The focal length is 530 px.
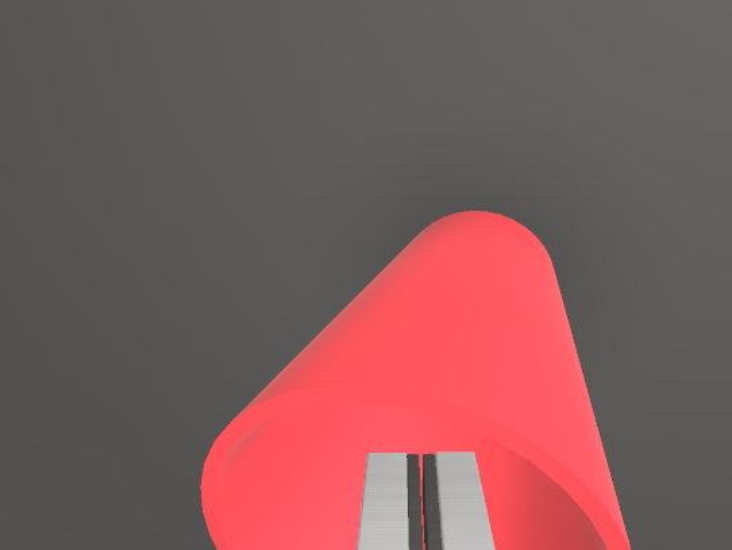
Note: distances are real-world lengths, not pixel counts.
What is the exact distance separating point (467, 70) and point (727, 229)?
0.090 meters

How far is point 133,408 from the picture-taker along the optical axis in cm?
27.3

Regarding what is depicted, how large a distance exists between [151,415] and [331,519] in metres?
0.177

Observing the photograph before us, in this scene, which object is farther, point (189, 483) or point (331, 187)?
point (189, 483)

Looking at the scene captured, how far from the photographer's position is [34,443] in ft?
1.036

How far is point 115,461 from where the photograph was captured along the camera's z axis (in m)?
0.299

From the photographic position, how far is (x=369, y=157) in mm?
177

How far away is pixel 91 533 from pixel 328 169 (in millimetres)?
306

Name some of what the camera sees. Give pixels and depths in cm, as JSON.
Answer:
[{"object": "cup", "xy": [449, 360], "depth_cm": 8.2}]

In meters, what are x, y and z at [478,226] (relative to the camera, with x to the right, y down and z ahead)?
(0.033, -0.014, 0.155)

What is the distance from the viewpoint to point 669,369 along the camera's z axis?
17.6 centimetres

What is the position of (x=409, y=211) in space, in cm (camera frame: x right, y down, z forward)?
(1.5, -2.2, 18.0)

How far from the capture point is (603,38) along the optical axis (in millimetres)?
142

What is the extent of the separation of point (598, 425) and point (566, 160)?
4.01 inches

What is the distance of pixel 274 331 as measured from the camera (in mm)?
222

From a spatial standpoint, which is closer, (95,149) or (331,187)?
(331,187)

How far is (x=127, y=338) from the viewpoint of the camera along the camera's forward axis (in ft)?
0.824
